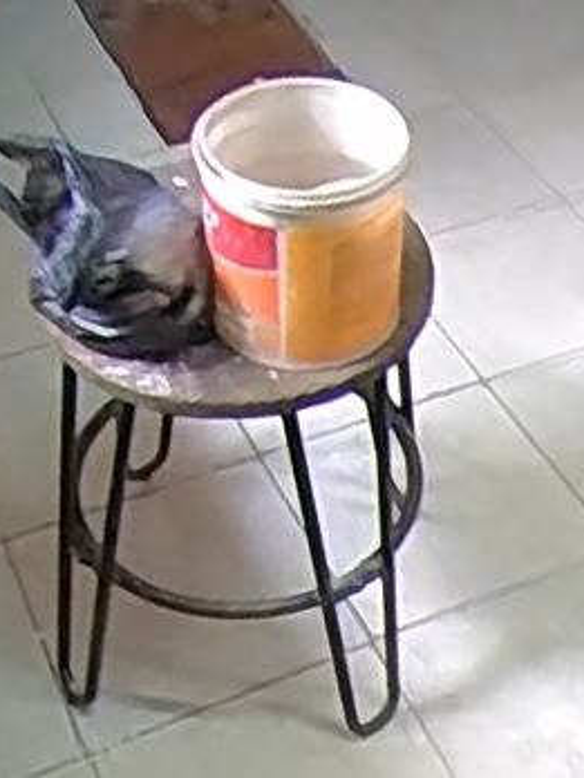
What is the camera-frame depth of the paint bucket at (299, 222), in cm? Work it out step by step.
Opposite edges: (299, 77), (299, 368)
True size across the line of sight ≈ 22.3 cm
Apparent size = 368 − 77 = 291 px
Focal length ≈ 1380 px
Distance from the camera = focal length × true size ÷ apparent size = 1380 × 22.3 ÷ 291 = 105.8 cm
